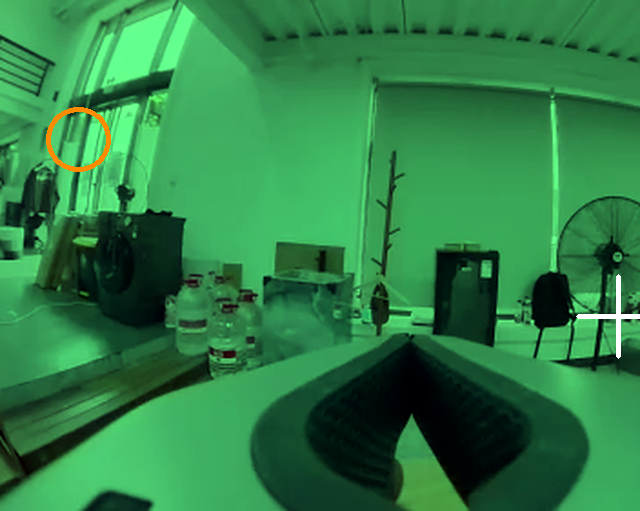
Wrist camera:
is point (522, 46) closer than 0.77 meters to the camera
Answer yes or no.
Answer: no
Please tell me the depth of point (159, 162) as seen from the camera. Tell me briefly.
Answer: About 3.00 meters.
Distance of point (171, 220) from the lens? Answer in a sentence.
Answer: It's about 2.35 meters away.
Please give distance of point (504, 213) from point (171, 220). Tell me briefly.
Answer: Somewhere around 2.84 meters.
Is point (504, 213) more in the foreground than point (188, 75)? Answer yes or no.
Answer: yes
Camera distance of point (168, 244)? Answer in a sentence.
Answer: Its depth is about 2.35 meters.
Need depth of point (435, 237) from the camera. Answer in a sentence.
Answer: It's 2.22 meters away.
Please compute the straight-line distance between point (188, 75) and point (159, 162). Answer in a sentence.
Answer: It comes to 1.04 meters.
